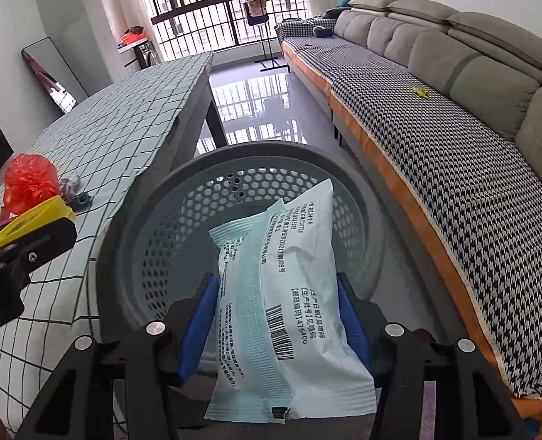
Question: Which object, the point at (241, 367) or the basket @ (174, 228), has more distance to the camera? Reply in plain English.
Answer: The basket @ (174, 228), it's more distant.

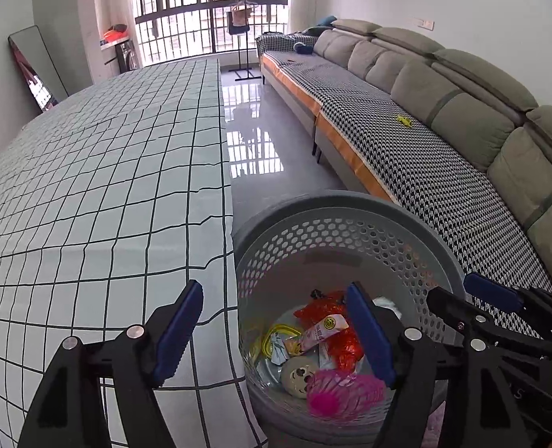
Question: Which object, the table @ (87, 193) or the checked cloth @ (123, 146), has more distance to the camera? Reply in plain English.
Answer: The checked cloth, it's more distant.

